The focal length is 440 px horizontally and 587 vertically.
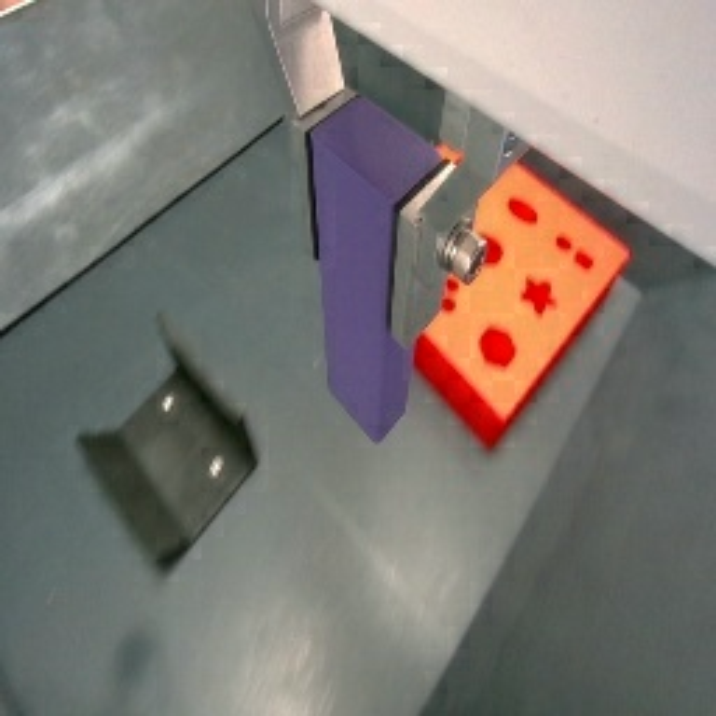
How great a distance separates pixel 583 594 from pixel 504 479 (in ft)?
0.37

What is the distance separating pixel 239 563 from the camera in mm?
376

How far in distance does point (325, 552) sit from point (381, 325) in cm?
27.5

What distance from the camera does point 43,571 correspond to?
37.0 centimetres

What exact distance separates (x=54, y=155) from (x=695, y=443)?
26.00 inches

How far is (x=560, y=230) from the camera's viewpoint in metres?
0.48

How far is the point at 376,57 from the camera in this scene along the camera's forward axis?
2.069ft

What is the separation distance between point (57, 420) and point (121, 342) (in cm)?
8.4

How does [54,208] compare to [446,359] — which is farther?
[54,208]

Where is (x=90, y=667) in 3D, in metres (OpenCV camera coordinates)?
(-0.204, 0.183, 0.341)

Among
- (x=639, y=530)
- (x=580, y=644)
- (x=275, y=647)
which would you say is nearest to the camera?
(x=580, y=644)

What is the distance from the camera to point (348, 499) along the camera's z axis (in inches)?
15.83

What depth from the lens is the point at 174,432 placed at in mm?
420

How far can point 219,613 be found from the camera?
358mm

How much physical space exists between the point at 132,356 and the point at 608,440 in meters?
0.47

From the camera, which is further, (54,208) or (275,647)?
(54,208)

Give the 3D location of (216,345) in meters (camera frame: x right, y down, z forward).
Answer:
(-0.144, -0.010, 0.473)

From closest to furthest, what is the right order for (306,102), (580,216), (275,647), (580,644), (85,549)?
(306,102) → (580,644) → (275,647) → (85,549) → (580,216)

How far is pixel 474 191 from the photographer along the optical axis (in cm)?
10.6

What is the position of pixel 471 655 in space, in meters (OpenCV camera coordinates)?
(0.093, 0.171, 0.331)

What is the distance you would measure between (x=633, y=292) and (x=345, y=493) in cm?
38.5

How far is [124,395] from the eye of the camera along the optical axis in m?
0.44
